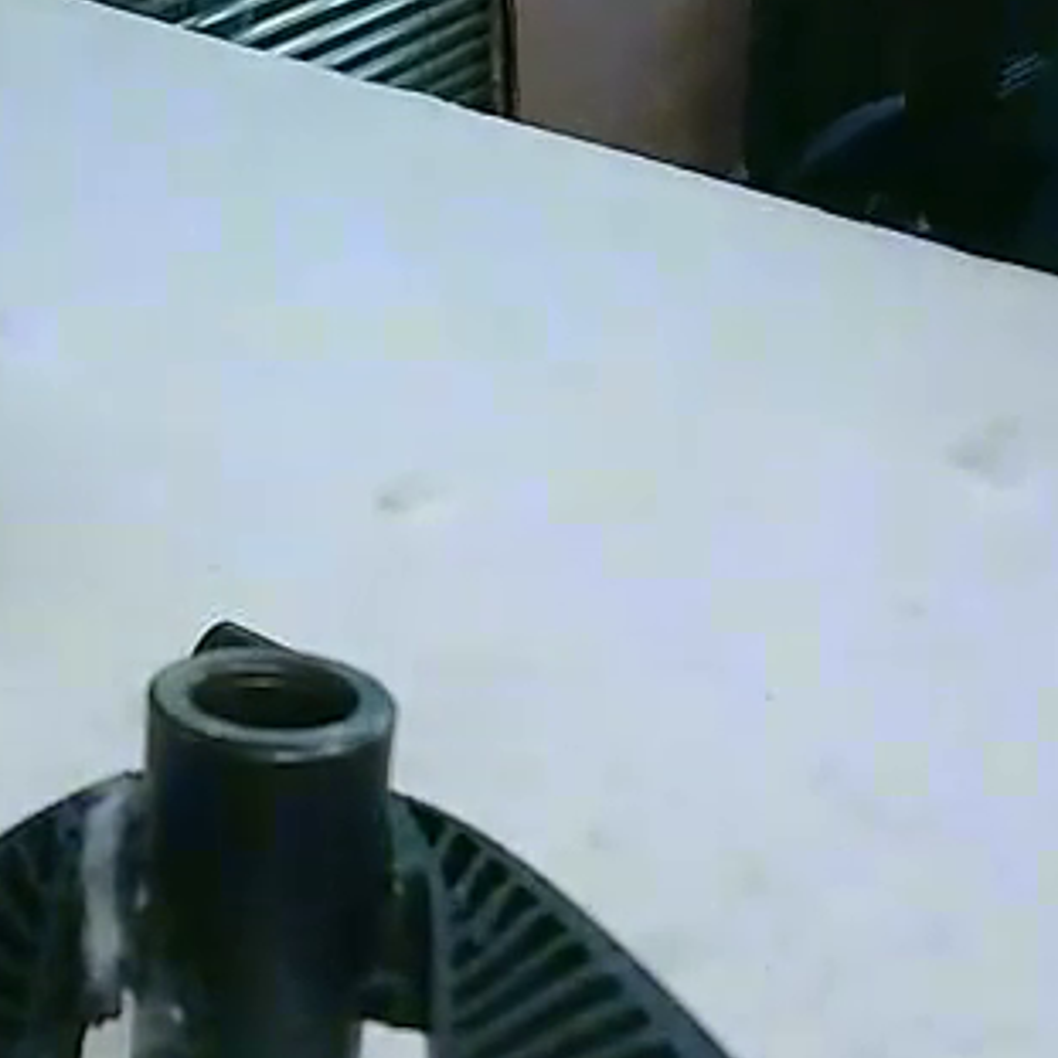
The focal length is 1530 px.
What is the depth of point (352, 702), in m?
0.129
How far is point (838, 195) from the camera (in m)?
0.768
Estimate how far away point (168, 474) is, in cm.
35.8
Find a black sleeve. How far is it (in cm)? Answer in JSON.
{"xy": [263, 889], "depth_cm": 12.0}
